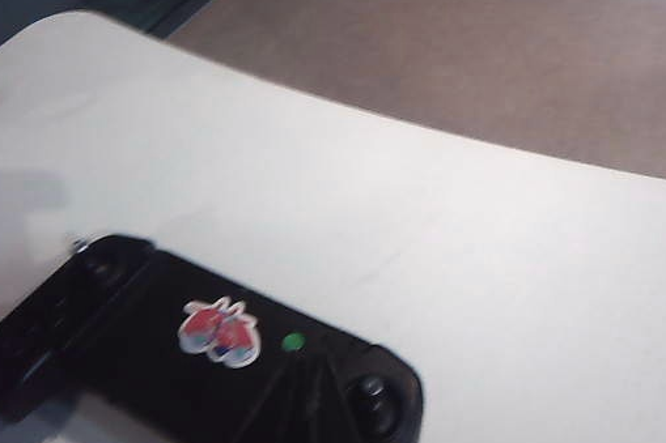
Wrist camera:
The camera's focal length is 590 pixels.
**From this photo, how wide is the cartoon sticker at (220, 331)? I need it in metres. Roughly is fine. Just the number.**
0.04

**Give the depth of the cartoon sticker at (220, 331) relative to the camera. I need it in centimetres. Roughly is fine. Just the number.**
31

